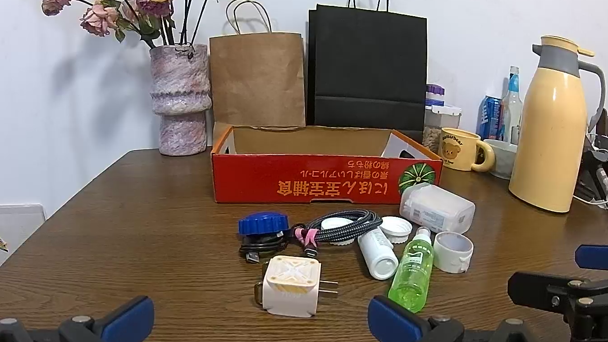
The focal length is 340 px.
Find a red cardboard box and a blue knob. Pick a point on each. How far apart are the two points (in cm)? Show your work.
Red cardboard box: at (307, 163), depth ≈ 43.9 cm
Blue knob: at (262, 222), depth ≈ 34.4 cm
Offset in the image plane ≈ 9.6 cm
Depth offset = 43.9 - 34.4 = 9.5 cm
Straight-line distance = √(offset in the image plane² + depth offset²) = √(9.6² + 9.5²) = 13.5 cm
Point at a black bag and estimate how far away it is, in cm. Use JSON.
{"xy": [367, 58], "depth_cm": 63.1}
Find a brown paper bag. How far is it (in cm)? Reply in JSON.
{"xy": [257, 70], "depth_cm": 68.9}
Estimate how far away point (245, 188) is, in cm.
45.9
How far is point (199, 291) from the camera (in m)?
0.293
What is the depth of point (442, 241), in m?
0.329
